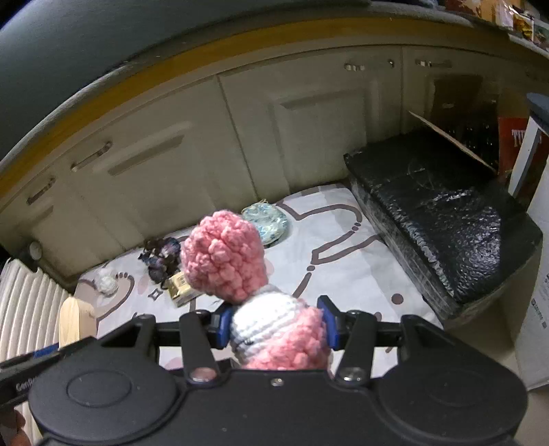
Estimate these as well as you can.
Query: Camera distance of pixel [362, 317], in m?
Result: Its depth is about 0.09 m.
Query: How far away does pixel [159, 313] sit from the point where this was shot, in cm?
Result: About 40 cm from the camera.
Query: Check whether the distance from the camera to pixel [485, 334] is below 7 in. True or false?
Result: False
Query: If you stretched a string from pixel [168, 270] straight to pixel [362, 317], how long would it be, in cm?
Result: Somewhere around 43 cm.
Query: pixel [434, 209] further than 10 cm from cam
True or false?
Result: True
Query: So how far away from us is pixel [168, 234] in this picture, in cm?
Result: Close to 53 cm.
